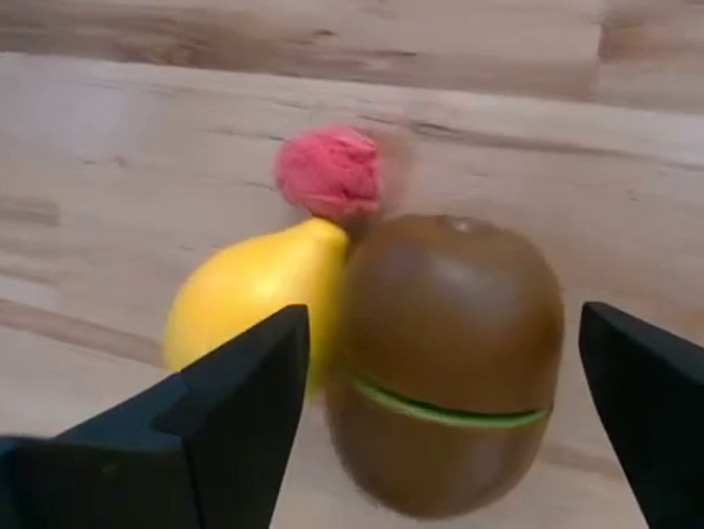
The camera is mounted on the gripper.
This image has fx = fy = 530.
### The pink berry stays put; if you carried the brown kiwi there, would you move it right or left across the image?
left

### Judging by the image, which way, down or up, should the pink berry go to reach the brown kiwi?
down

